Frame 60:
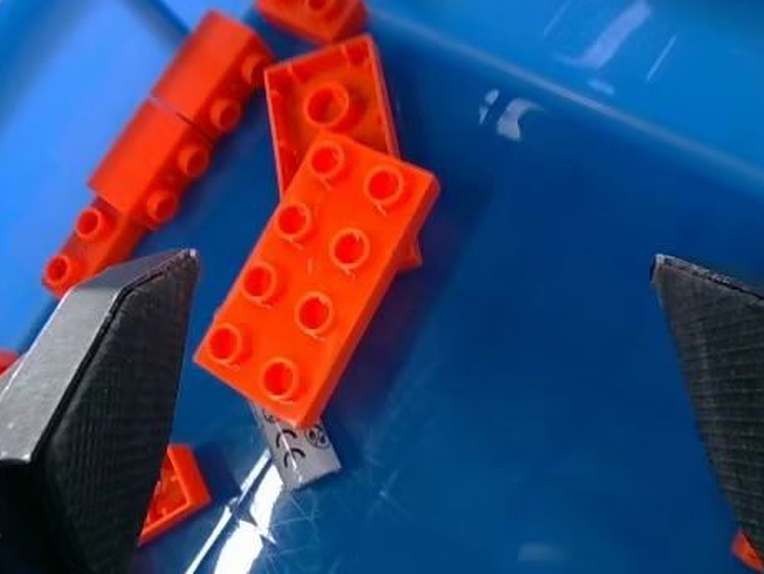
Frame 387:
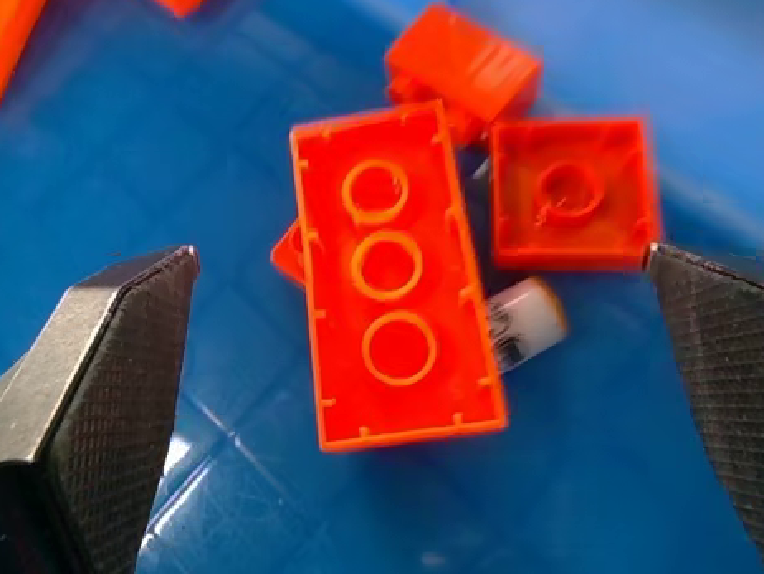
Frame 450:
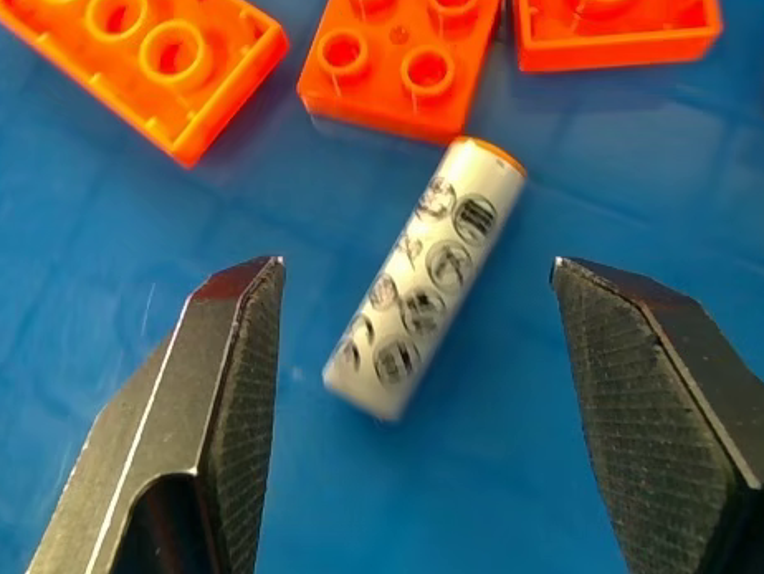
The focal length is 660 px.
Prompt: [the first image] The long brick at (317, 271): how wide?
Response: Approx. 30 mm.

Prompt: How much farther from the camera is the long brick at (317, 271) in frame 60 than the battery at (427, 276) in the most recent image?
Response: 26 mm.

